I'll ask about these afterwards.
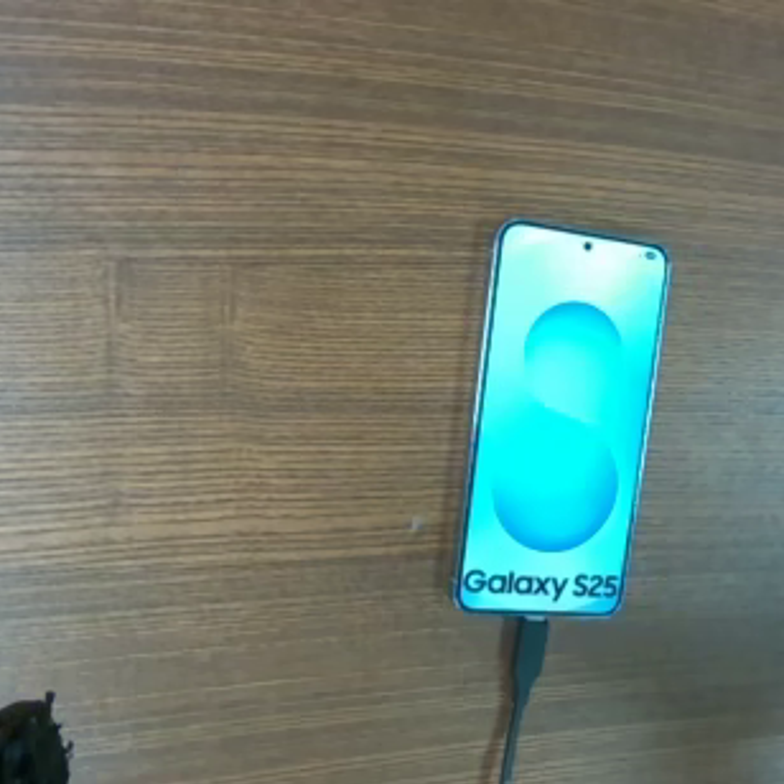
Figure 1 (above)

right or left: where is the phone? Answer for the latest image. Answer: right
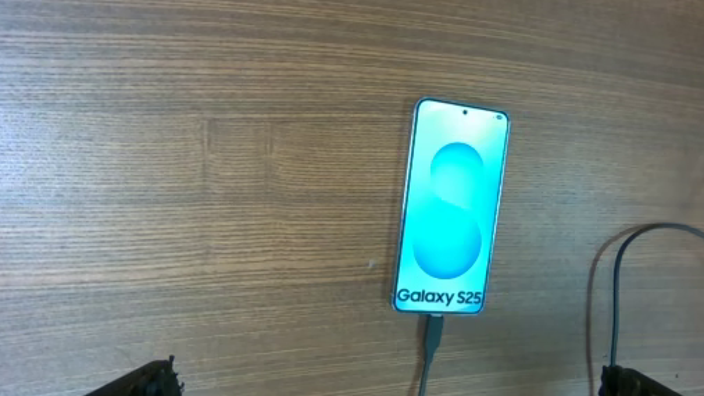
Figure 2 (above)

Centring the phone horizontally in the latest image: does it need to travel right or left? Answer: left
